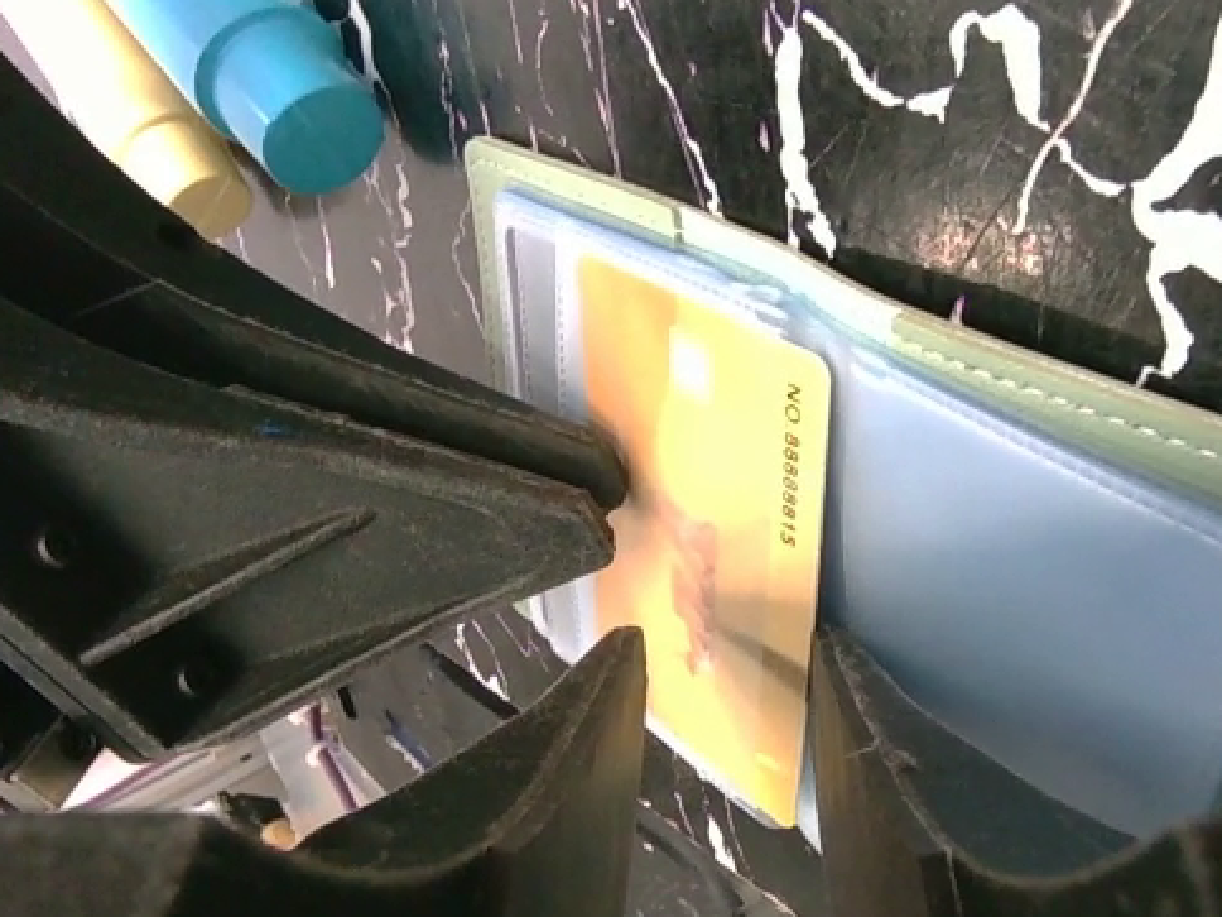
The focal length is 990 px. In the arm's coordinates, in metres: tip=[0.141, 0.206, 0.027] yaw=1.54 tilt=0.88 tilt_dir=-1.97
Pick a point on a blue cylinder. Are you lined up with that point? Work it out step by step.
Blue cylinder: at (233, 31)
Where the gripper would land, going straight down: (765, 629)
Error right in the image: about -0.128 m
Error up in the image: about 0.075 m
Image right, in the arm's axes = (cos(yaw), sin(yaw)) = (cos(1.54), sin(1.54)) = (0.031, 1.000)
Image up, in the arm's axes = (-sin(yaw), cos(yaw)) = (-1.000, 0.031)
Move = error right * image right + error up * image up = -0.128 * (0.031, 1.000) + 0.075 * (-1.000, 0.031) = (-0.079, -0.126) m
Goal = tip + move = (0.141, 0.206) + (-0.079, -0.126) = (0.062, 0.080) m
Length of the move = sqrt((-0.079)^2 + (-0.126)^2) = 0.149 m
Lined up (within 0.02 m)? 0.149 >= 0.02, so no
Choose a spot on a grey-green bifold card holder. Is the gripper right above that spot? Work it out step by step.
Grey-green bifold card holder: at (1170, 610)
Where the gripper would land, going straight down: (765, 629)
Error right in the image: about 0.057 m
Error up in the image: about 0.038 m
Image right, in the arm's axes = (cos(yaw), sin(yaw)) = (cos(1.54), sin(1.54)) = (0.031, 1.000)
Image up, in the arm's axes = (-sin(yaw), cos(yaw)) = (-1.000, 0.031)
Move = error right * image right + error up * image up = 0.057 * (0.031, 1.000) + 0.038 * (-1.000, 0.031) = (-0.036, 0.058) m
Goal = tip + move = (0.141, 0.206) + (-0.036, 0.058) = (0.105, 0.264) m
Length of the move = sqrt((-0.036)^2 + 0.058^2) = 0.068 m
Lined up (within 0.02 m)? 0.068 >= 0.02, so no
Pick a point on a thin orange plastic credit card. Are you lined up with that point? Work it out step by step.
Thin orange plastic credit card: at (715, 407)
Where the gripper would land, going straight down: (765, 629)
Error right in the image: about -0.010 m
Error up in the image: about 0.035 m
Image right, in the arm's axes = (cos(yaw), sin(yaw)) = (cos(1.54), sin(1.54)) = (0.031, 1.000)
Image up, in the arm's axes = (-sin(yaw), cos(yaw)) = (-1.000, 0.031)
Move = error right * image right + error up * image up = -0.010 * (0.031, 1.000) + 0.035 * (-1.000, 0.031) = (-0.035, -0.009) m
Goal = tip + move = (0.141, 0.206) + (-0.035, -0.009) = (0.106, 0.197) m
Length of the move = sqrt((-0.035)^2 + (-0.009)^2) = 0.036 m
Lined up (within 0.02 m)? 0.036 >= 0.02, so no
